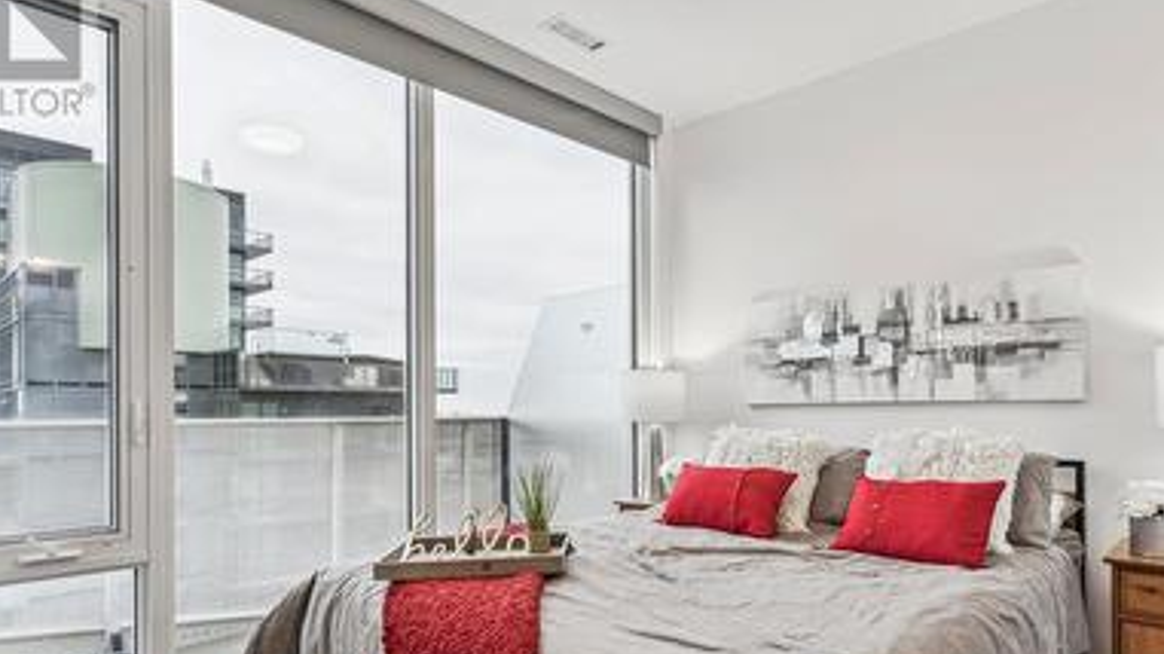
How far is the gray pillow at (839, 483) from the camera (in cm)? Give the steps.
Edges: (851, 448), (818, 525)
True size ≈ 36.4 cm
Size in pixels = √((851 − 818)² + (525 − 448)²) = 84 px
Focal length ≈ 750 px
Distance = focal length × true size ÷ size in pixels = 750 × 36.4 ÷ 84 = 325.0 cm
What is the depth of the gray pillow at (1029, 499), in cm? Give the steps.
Edges: (1035, 452), (1029, 547)
True size ≈ 34.6 cm
Size in pixels = √((1035 − 1029)² + (547 − 452)²) = 95 px
Distance = focal length × true size ÷ size in pixels = 750 × 34.6 ÷ 95 = 273.2 cm
